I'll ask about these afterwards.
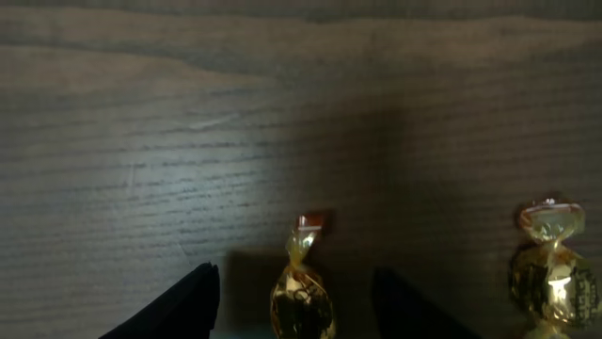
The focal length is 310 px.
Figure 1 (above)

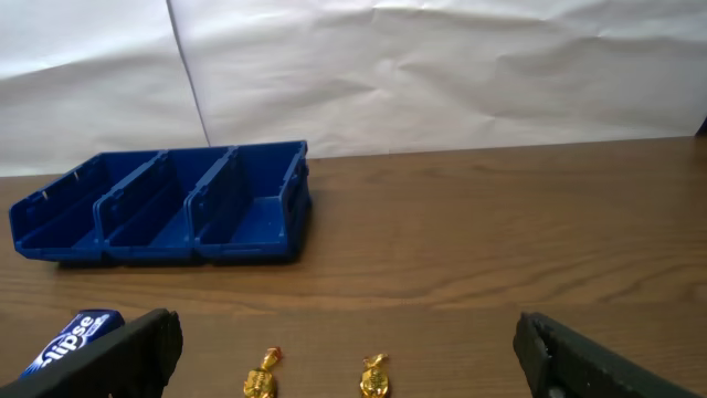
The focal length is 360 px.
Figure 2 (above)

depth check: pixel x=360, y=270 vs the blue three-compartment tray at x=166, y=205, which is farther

the blue three-compartment tray at x=166, y=205

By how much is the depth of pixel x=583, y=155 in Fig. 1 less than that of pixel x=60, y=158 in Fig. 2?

53.3cm

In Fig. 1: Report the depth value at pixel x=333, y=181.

about 10.9cm

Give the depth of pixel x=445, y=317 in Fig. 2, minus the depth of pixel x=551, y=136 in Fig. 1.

20.0cm

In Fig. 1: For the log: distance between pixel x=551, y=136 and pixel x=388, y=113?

about 5.9cm

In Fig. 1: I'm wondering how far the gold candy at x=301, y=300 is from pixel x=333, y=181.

about 4.1cm

